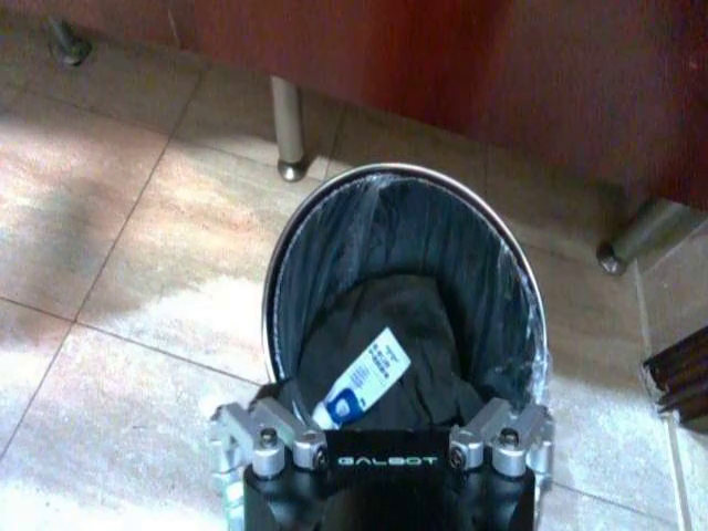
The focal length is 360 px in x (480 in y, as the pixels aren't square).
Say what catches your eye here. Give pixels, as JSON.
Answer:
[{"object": "round black trash bin", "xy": [331, 238]}]

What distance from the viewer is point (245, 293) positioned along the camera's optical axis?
1.902 ft

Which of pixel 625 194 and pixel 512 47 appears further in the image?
pixel 625 194

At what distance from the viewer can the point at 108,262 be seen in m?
0.58

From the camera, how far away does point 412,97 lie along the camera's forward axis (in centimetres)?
46.2

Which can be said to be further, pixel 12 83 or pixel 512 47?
pixel 12 83

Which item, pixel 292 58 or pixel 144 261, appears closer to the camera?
pixel 292 58

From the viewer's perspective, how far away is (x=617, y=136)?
0.43 m

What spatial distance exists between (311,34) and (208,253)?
31.8cm

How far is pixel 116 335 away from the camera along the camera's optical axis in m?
0.54

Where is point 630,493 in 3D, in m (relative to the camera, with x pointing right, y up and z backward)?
(0.389, -0.238, -0.509)

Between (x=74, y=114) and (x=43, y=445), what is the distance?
0.47 meters

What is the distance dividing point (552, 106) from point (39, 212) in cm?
79.1

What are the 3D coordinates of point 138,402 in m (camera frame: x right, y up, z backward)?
(-0.310, -0.138, -0.504)

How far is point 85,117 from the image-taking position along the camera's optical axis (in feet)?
2.23

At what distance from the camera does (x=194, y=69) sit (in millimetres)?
754

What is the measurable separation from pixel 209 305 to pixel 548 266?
585mm

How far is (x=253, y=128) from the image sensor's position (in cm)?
70.8
